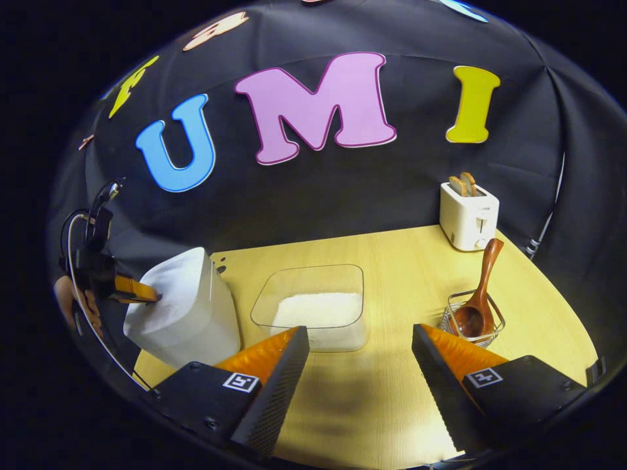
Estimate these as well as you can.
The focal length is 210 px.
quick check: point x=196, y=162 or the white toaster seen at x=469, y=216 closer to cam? white toaster seen at x=469, y=216
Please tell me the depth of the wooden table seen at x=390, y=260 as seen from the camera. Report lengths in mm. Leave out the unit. 543
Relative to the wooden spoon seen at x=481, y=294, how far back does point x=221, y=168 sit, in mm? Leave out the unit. 299
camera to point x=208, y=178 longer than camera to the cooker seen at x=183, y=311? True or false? true
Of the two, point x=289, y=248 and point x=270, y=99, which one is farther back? point x=289, y=248
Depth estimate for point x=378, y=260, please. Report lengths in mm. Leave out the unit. 561
